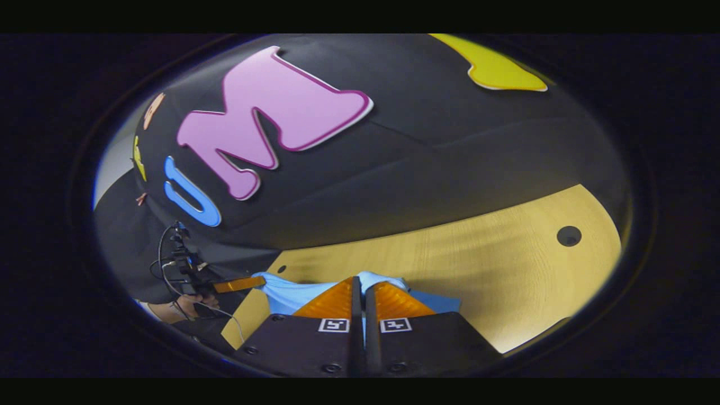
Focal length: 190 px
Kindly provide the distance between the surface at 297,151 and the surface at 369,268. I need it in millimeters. 345 mm
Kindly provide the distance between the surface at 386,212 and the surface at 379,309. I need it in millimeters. 306 mm
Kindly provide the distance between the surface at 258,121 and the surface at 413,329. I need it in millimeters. 346 mm
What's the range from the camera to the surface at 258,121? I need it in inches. 9.2 in
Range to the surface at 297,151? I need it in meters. 0.279 m
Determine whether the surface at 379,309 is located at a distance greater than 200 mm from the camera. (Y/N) N
